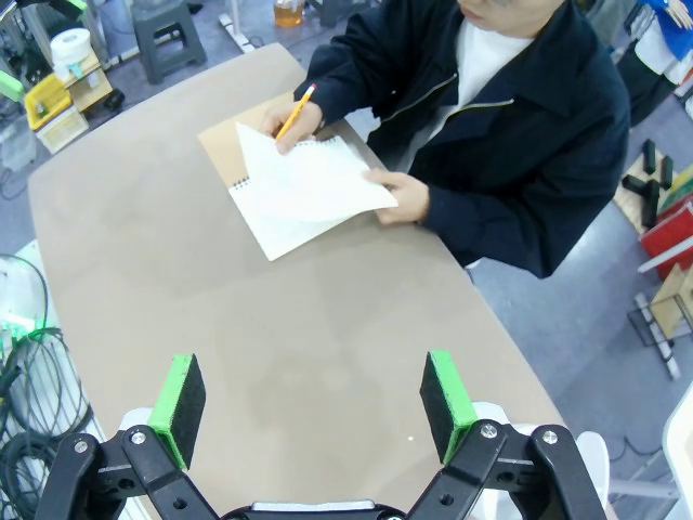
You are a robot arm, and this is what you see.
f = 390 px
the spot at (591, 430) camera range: 1.39m.
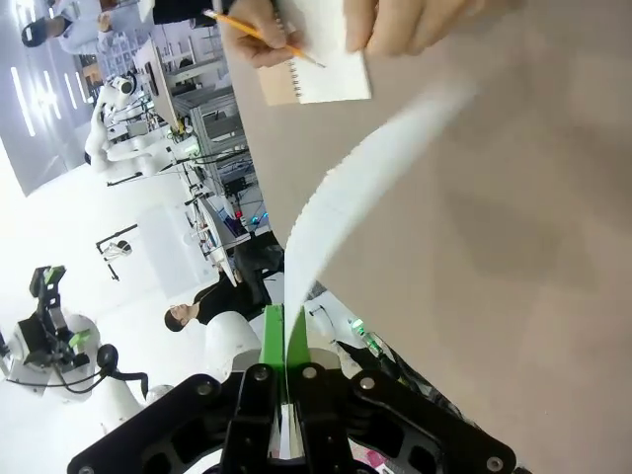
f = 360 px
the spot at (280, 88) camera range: 0.49m.
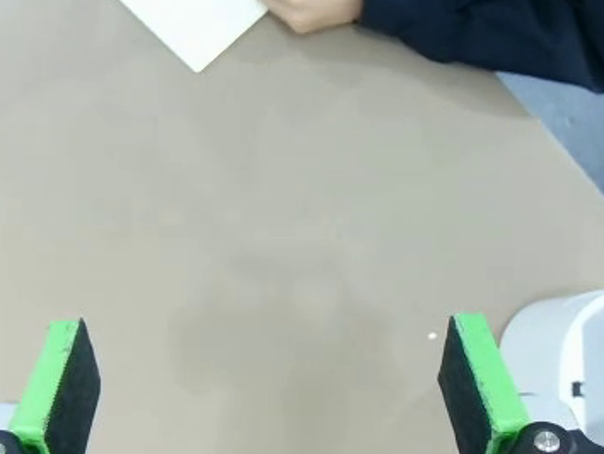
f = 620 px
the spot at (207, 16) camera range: 0.56m.
